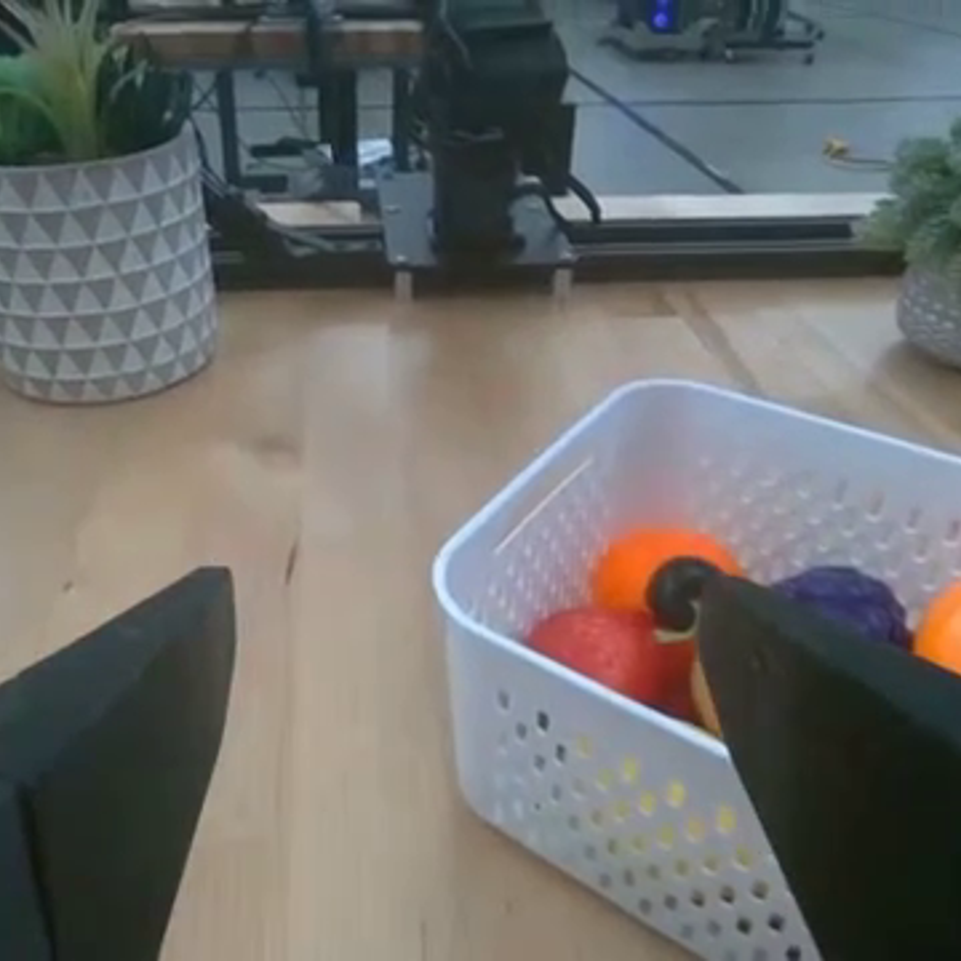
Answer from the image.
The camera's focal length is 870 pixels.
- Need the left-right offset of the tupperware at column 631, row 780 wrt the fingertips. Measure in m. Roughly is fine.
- 0.05 m to the right
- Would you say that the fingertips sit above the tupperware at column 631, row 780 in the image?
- yes
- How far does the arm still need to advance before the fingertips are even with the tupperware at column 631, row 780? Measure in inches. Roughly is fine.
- 3 in
